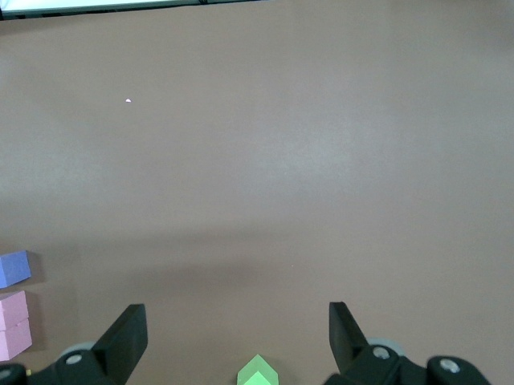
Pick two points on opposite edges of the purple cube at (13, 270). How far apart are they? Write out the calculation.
Real size: about 6.2 cm
Edges: (11, 253), (16, 283)
Size in the image = sqrt((16 - 11)^2 + (283 - 253)^2) = 30 px
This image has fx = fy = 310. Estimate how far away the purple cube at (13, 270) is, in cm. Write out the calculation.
Depth = focal length * real size / size in the image = 310 * 6.2 / 30 = 64.1 cm
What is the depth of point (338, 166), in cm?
63.0
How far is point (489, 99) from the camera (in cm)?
61.3
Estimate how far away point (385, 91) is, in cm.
62.1
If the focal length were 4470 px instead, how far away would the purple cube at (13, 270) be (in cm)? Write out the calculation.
Depth = focal length * real size / size in the image = 4470 * 6.2 / 30 = 923.8 cm
